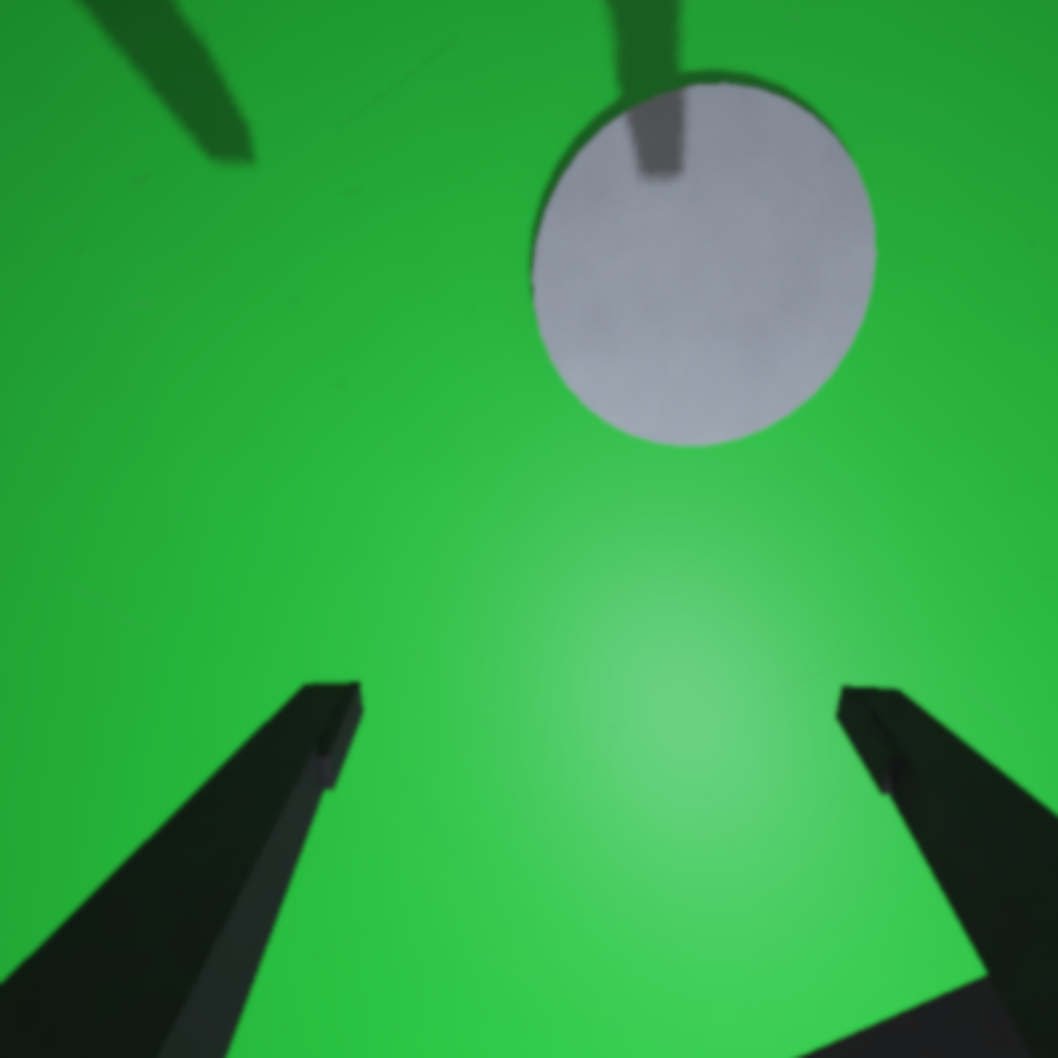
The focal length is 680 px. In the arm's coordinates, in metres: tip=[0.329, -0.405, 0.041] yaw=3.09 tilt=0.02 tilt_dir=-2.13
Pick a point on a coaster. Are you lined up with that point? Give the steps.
Coaster: pixel (703, 264)
Where the gripper would land: (574, 502)
Error right in the picture ≈ 0.034 m
Error up in the picture ≈ 0.073 m
Picture right, in the arm's axes = (cos(yaw), sin(yaw)) = (cos(3.09), sin(3.09)) = (-0.999, 0.052)
Picture up, in the arm's axes = (-sin(yaw), cos(yaw)) = (-0.052, -0.999)
Move = error right × picture right + error up × picture up = 0.034 × (-0.999, 0.052) + 0.073 × (-0.052, -0.999) = (-0.038, -0.071) m
Target = tip + move = (0.329, -0.405) + (-0.038, -0.071) = (0.291, -0.476) m
Distance to move = √((-0.038)² + (-0.071)²) = 0.081 m
Lined up (within 0.02 m)? 0.081 ≥ 0.02, so no
